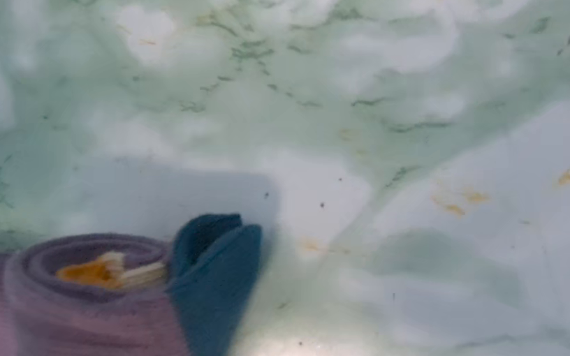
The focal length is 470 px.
**depth check: the spot at 545,1 vs the spot at 293,271, which is farther
Reply in plain English.**
The spot at 293,271 is further.

**Depth-wise, how much farther is the spot at 2,320 than the spot at 297,145? Reply in plain English.**
The gap is 3 centimeters.

**How far back is the spot at 223,48 relative to the spot at 485,260, as seen by the camera? Reply in plain English.**
That's about 3 centimeters.

**If I'm looking through this camera, how far away is the spot at 439,297? Reply in plain English.**
It's 12 centimeters away.

**If I drew a straight line from the spot at 293,271 to the spot at 439,297, how long would it be? Reply in plain English.**
Best guess: 4 centimeters.

